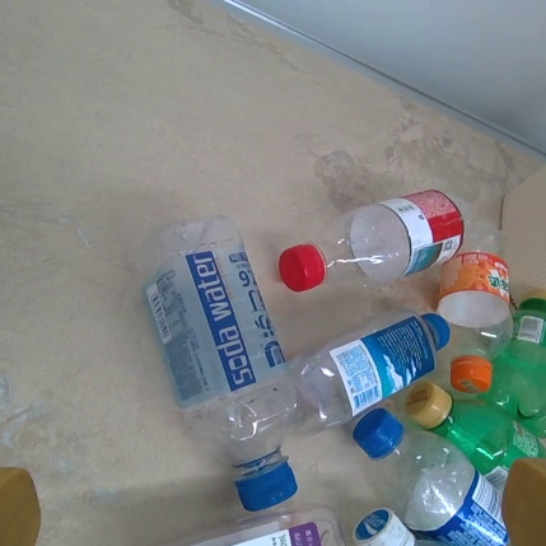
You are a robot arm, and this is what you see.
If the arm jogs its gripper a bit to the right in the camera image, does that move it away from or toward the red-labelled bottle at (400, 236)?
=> toward
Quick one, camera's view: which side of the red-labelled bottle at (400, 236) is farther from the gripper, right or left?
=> right
